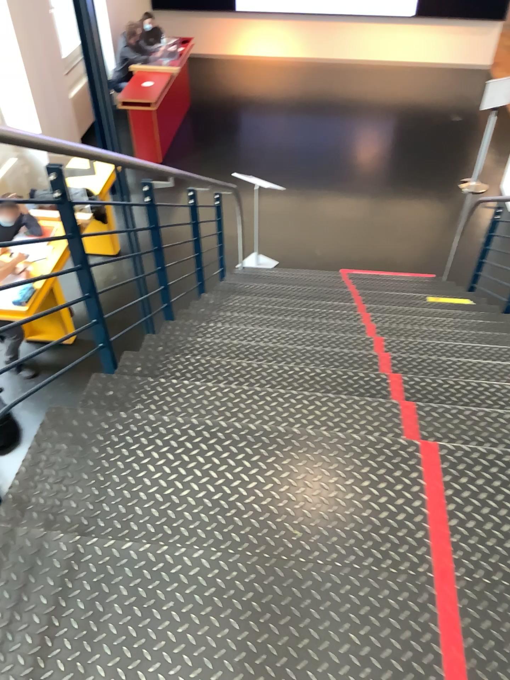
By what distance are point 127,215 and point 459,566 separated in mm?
1927

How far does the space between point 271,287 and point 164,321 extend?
1.50 meters

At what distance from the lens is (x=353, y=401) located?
2027 mm

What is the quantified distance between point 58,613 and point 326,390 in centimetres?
118

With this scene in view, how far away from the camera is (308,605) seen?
1.30m

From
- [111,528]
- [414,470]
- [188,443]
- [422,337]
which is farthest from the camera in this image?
[422,337]

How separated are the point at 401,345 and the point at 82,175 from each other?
5.65ft

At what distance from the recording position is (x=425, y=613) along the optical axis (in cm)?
129

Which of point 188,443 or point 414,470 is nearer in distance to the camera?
point 414,470

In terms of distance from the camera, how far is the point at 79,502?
58.9 inches

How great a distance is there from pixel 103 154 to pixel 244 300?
86.7 inches

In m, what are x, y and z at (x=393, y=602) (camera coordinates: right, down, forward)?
(0.32, 0.62, 1.30)

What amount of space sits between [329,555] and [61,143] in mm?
1292

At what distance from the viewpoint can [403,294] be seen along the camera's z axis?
4602 millimetres

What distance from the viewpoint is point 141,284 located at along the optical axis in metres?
2.88

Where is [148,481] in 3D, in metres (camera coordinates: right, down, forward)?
(-0.29, 0.41, 1.55)

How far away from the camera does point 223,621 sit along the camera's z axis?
1271 millimetres

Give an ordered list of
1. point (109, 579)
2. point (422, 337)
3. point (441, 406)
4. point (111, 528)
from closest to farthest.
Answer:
point (109, 579), point (111, 528), point (441, 406), point (422, 337)

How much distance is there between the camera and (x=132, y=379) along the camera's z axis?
2.21 metres

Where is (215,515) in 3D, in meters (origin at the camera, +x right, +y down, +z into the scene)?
(-0.10, 0.47, 1.47)

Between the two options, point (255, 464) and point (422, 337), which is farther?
point (422, 337)

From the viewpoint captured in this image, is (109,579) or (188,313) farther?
(188,313)

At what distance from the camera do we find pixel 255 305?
3738mm
